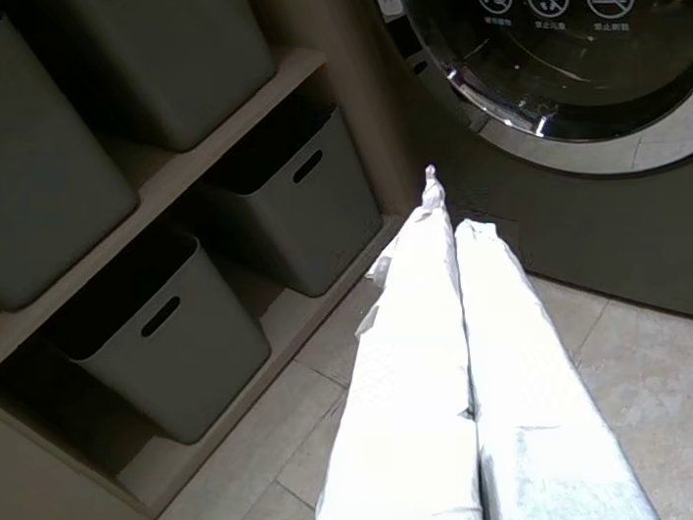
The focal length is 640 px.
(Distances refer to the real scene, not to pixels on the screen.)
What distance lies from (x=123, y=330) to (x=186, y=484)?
0.373 meters

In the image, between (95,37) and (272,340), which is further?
(272,340)

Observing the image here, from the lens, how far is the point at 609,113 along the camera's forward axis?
816 millimetres

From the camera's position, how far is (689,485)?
864 mm

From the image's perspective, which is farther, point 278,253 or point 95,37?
point 278,253

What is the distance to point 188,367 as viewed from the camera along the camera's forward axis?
1.136m

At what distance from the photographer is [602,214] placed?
3.123 ft

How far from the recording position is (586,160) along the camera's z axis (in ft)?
2.851

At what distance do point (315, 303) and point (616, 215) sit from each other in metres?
0.649

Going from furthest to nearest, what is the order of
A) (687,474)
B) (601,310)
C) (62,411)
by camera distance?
(62,411) > (601,310) > (687,474)

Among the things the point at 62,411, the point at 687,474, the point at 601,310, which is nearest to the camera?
the point at 687,474

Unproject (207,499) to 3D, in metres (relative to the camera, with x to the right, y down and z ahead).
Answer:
(-0.250, 0.434, 1.171)

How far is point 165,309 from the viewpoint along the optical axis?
1.066 m

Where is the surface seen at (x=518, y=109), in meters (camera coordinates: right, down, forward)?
(0.243, -0.214, 0.892)

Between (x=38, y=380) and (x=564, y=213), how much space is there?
113.7 centimetres

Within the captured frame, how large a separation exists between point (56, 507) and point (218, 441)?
299mm

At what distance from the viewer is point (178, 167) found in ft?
3.472

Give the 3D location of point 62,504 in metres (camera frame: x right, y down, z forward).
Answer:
(-0.444, 0.383, 1.025)

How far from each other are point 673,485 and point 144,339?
0.832m

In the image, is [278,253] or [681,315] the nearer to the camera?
[681,315]

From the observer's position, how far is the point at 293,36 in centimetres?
116.9

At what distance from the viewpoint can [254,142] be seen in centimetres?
131.3

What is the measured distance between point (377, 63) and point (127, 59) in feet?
1.352
